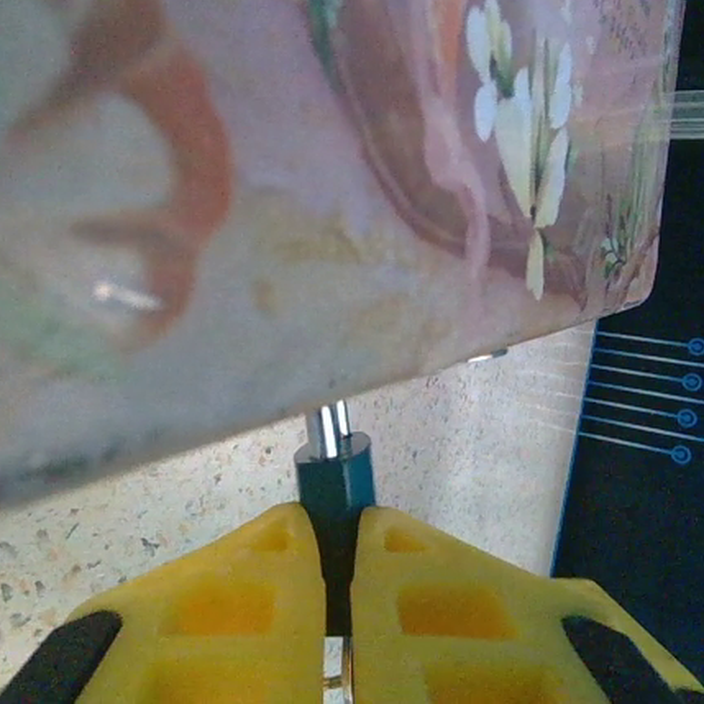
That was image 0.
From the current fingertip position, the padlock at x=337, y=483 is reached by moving 0.1 cm left, 1.2 cm up and 0.0 cm back.
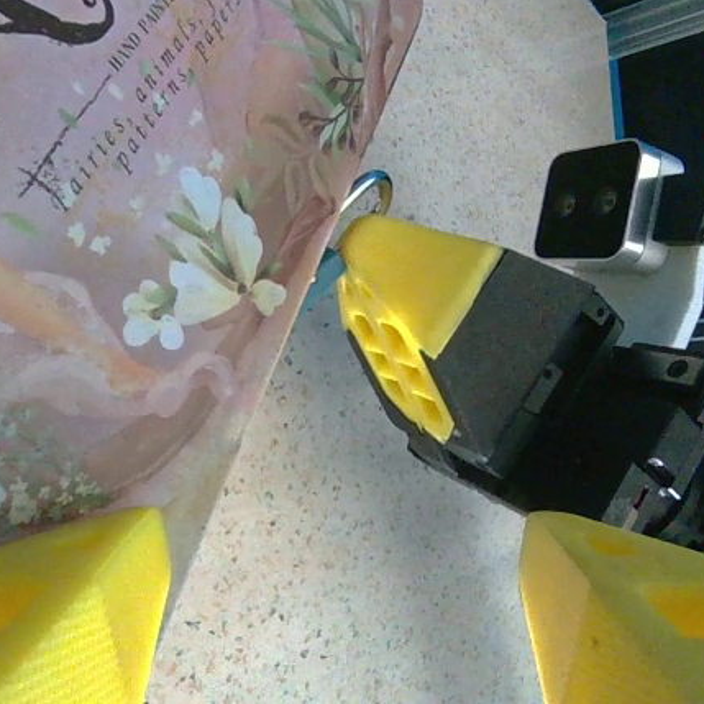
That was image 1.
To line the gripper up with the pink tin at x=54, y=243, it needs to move 4.3 cm left.
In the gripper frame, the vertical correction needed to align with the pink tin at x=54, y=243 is 3.9 cm up.
